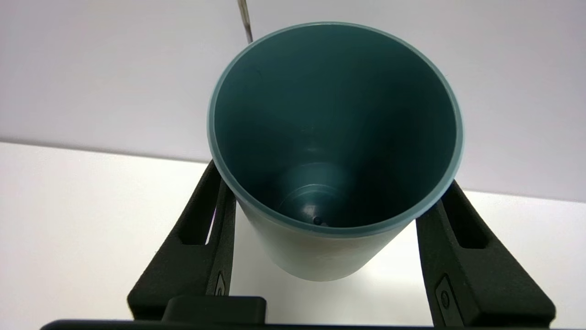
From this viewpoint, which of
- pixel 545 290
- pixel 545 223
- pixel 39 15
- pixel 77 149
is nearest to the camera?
pixel 39 15

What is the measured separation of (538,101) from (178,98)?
10.88 inches

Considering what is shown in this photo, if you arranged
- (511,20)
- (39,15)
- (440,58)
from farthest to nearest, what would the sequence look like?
1. (39,15)
2. (440,58)
3. (511,20)

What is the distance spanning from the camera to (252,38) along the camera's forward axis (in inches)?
7.82

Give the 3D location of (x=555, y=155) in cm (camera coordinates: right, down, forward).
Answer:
(21.1, -1.0, 23.9)

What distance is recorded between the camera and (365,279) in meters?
0.253

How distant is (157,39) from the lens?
0.694 ft

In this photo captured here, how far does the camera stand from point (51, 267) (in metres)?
0.276

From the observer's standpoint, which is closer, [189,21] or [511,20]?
[511,20]

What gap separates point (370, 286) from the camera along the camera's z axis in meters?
0.251

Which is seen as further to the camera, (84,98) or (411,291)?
(84,98)

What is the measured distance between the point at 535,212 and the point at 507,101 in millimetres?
138

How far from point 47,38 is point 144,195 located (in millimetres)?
159

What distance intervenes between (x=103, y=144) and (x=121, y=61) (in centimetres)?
15.1

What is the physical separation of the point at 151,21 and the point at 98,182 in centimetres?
21.0

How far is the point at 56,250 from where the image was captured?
28.6 centimetres

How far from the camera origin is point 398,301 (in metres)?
0.243

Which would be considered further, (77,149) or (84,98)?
(77,149)

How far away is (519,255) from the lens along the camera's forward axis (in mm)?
257

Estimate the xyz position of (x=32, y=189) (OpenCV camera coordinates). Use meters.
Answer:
(-0.291, 0.025, 0.326)

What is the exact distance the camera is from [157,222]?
0.296 meters

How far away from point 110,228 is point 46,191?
0.323ft

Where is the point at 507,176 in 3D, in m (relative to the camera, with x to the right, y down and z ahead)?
(0.195, 0.009, 0.271)
